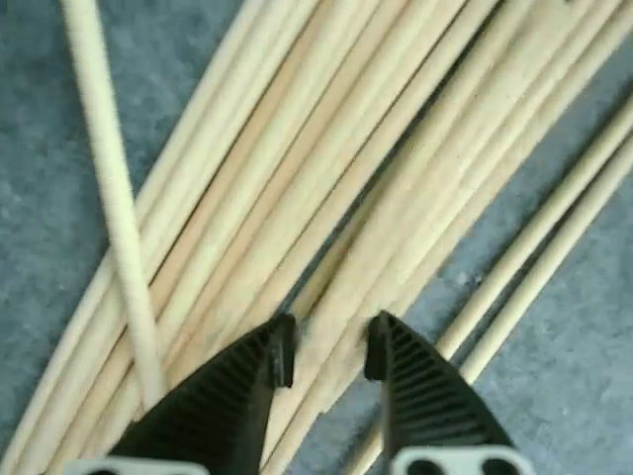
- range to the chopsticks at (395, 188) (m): 0.128
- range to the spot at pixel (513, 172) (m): 0.133
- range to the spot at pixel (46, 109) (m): 0.115
